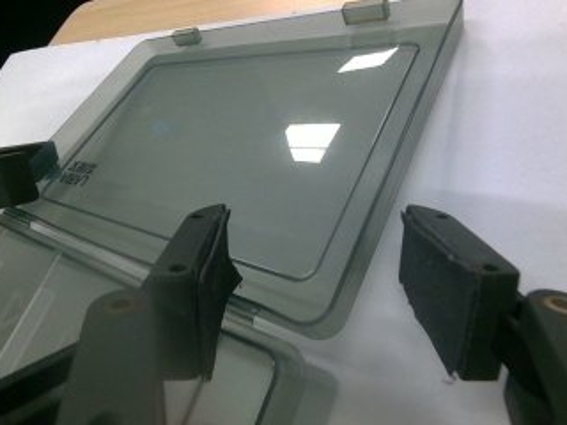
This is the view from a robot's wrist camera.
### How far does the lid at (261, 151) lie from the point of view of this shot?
around 6.6 inches

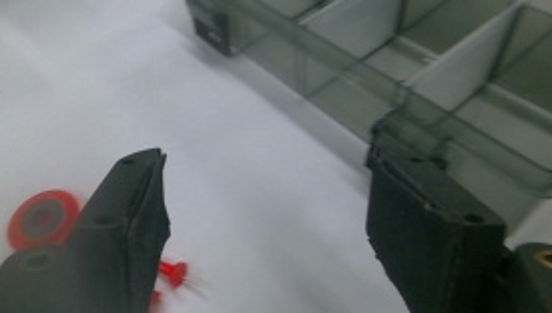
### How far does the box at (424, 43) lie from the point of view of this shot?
around 8.4 inches

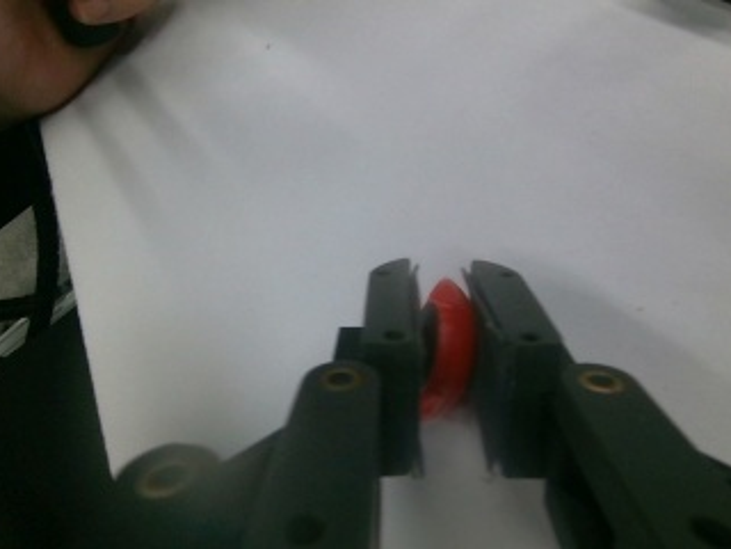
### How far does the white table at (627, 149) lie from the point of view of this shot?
around 4.8 inches

